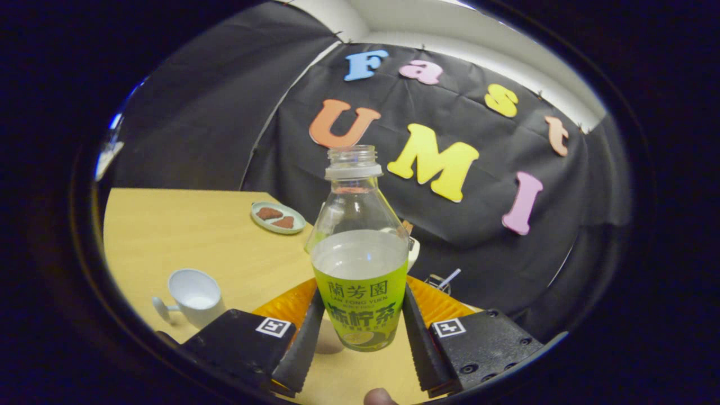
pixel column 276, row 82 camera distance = 70.1 cm
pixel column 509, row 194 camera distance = 56.9 cm
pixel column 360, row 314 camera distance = 10.1 cm
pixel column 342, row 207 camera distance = 10.3 cm
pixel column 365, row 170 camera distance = 10.0 cm
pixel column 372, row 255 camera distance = 9.5 cm
